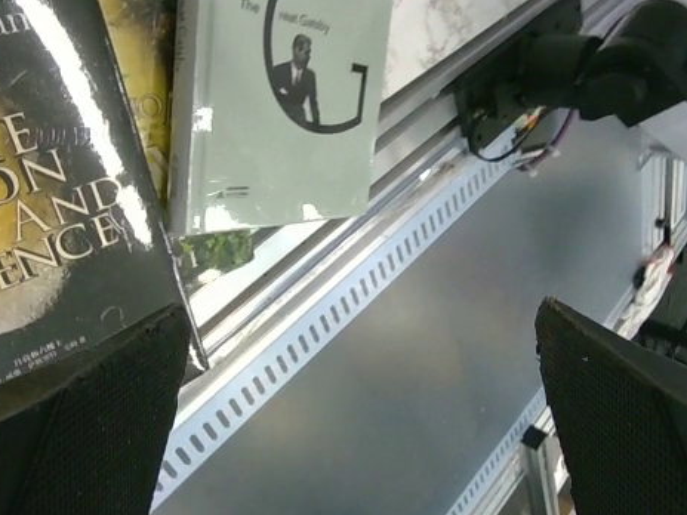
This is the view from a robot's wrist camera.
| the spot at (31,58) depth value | 23 cm. |
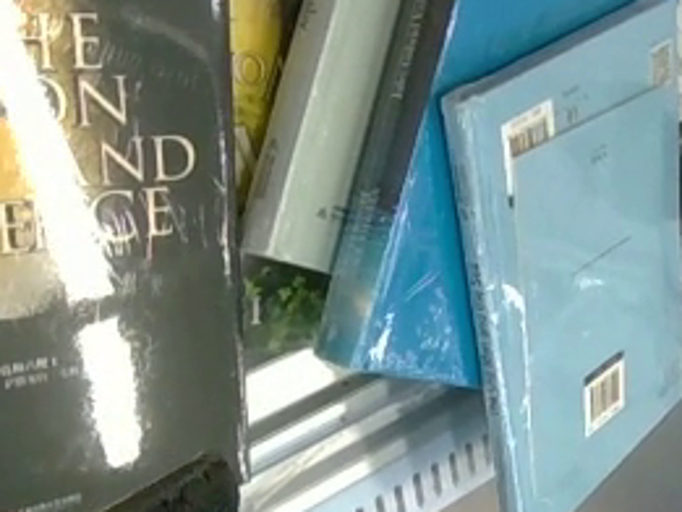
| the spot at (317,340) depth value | 37 cm. |
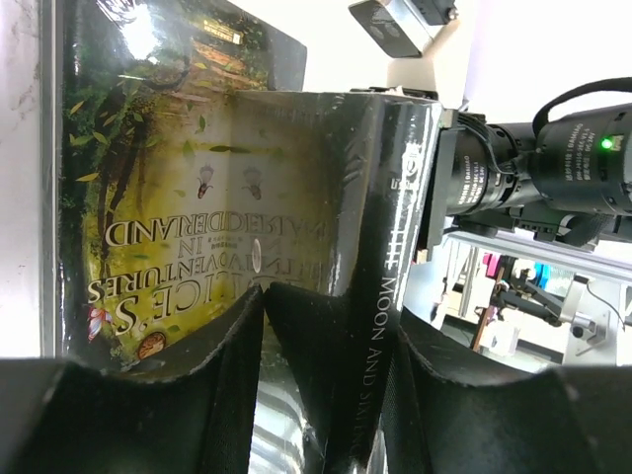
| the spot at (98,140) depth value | 15 cm. |
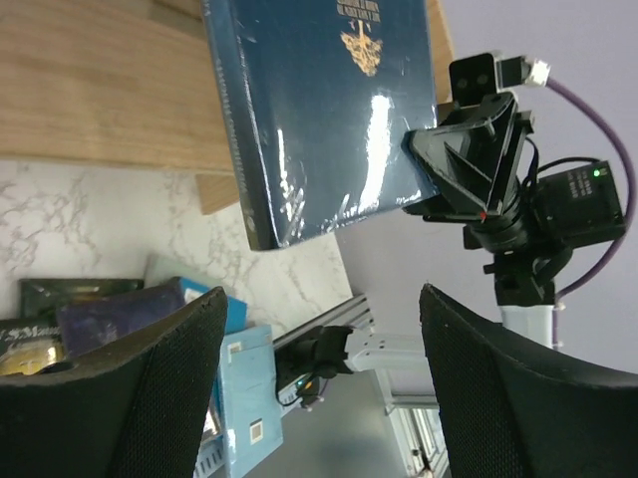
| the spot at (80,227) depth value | 54 cm. |
